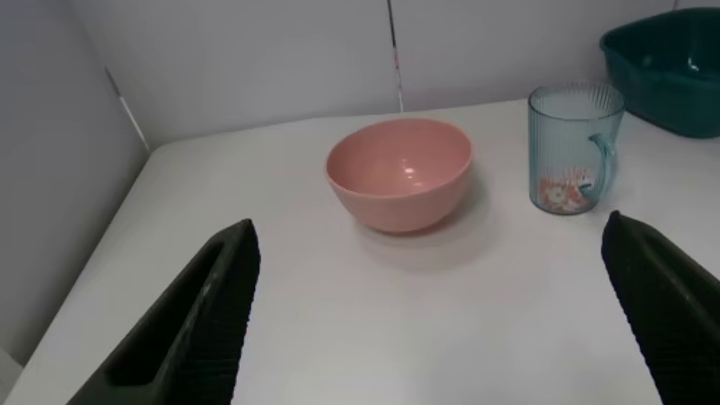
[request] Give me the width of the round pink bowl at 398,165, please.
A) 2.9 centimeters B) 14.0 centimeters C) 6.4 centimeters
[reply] B
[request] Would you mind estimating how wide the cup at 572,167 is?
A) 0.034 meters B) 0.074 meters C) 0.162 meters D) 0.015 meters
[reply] B
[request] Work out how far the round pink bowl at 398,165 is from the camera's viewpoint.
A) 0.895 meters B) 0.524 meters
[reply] B
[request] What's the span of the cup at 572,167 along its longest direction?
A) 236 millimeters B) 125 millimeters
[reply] B
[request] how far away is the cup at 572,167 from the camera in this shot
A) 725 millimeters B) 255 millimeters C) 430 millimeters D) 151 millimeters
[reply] C
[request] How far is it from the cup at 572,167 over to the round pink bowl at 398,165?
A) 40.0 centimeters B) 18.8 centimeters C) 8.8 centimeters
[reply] B
